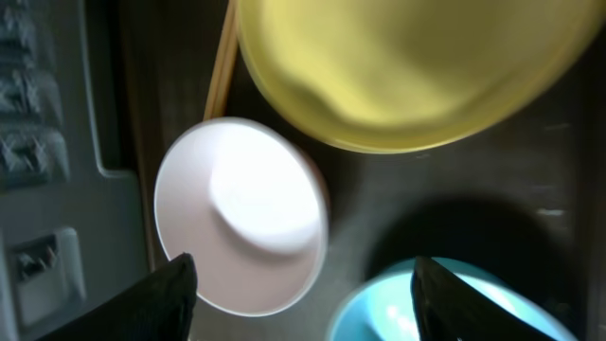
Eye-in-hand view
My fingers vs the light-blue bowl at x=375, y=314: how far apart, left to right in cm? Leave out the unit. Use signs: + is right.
+4.9

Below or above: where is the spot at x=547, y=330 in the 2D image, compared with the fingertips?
below

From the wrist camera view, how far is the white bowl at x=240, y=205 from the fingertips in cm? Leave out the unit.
14.6

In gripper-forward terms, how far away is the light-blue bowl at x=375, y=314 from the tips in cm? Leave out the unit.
7.2

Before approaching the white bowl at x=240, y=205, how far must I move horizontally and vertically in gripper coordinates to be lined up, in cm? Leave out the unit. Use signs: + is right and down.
[-4.6, +5.0]

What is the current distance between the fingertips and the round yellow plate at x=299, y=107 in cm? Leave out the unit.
12.7

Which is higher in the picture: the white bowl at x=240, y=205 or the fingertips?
the white bowl at x=240, y=205

